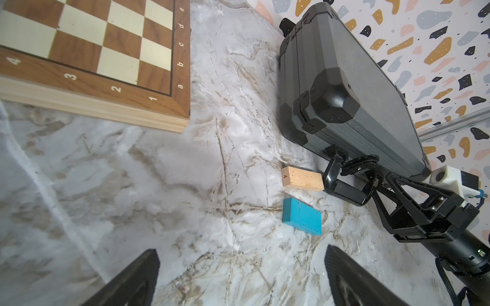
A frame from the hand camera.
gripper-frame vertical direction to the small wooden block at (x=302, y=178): down
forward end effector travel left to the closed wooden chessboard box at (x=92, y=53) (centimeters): 8.8
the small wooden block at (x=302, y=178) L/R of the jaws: right
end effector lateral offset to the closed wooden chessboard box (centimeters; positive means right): -11.3
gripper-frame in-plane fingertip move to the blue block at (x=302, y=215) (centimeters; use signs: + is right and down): (7.8, 7.2)
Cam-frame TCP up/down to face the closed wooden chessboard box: up
